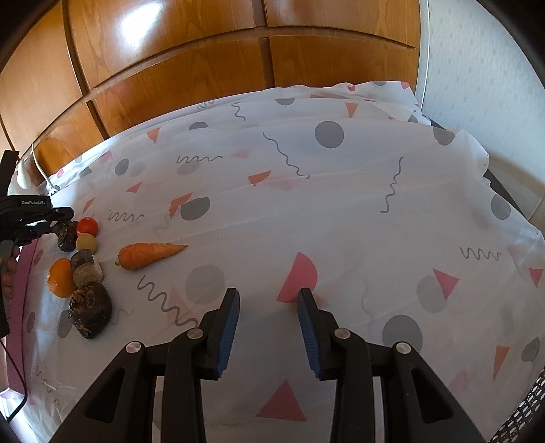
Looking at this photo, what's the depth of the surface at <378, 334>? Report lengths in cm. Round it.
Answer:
10 cm
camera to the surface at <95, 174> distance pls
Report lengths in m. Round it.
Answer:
0.26 m
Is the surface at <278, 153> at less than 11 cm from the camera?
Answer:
No
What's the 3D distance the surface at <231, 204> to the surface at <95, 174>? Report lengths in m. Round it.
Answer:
0.29 m
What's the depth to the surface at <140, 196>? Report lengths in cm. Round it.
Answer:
22 cm
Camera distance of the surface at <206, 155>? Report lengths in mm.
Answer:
251 mm
